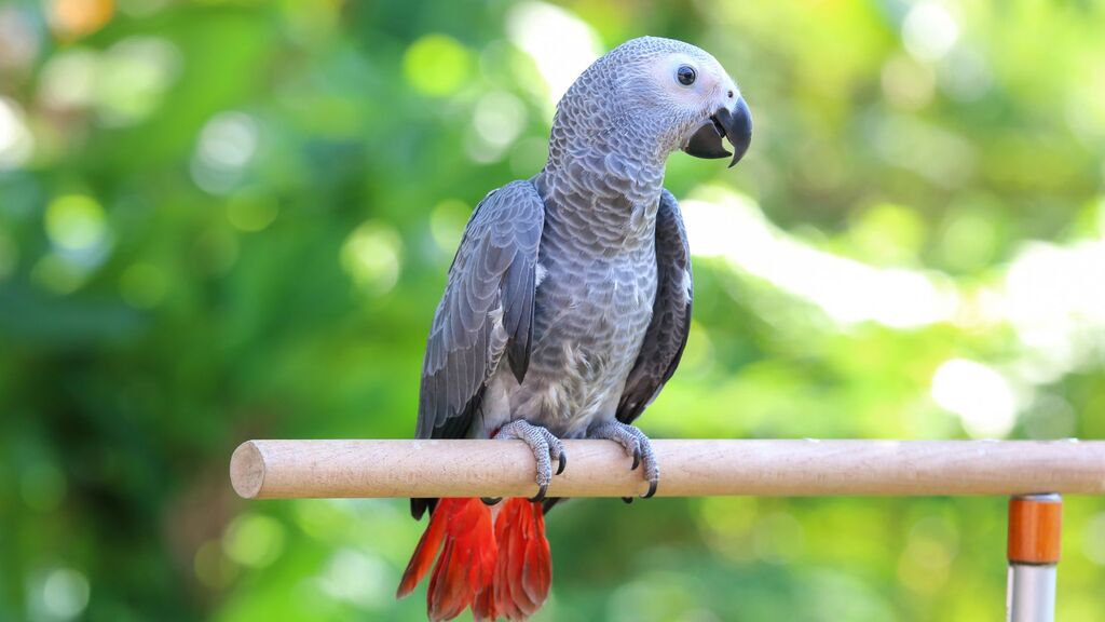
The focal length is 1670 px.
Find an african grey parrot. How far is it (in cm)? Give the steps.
Pixel: (565, 307)
Edge pixels: (442, 617), (677, 41)
Size in pixels = sqrt((677 - 442)**2 + (617 - 41)**2) = 622 px
Physical size ~ 32.0 cm
Depth = focal length * physical size / size in pixels = 1670 * 32.0 / 622 = 85.9 cm
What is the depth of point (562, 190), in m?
0.86
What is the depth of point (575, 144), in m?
0.85
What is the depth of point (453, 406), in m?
0.87
